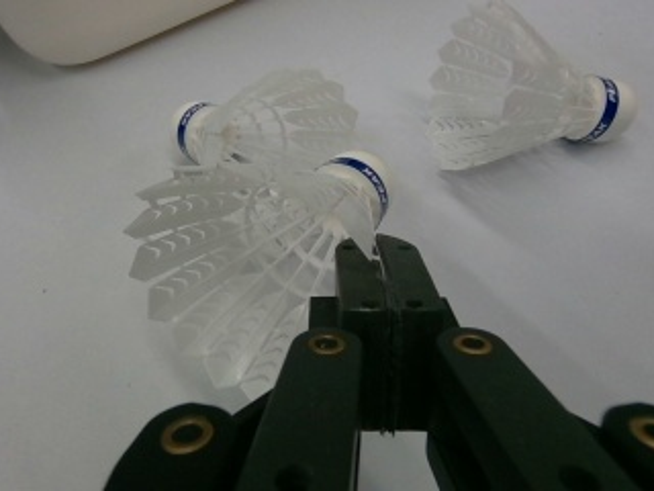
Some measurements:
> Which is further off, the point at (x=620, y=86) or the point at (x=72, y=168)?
The point at (x=72, y=168).
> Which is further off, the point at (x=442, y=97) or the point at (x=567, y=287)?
The point at (x=442, y=97).
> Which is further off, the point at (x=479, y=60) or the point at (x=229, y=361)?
The point at (x=479, y=60).
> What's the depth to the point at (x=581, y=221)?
16.7 cm.
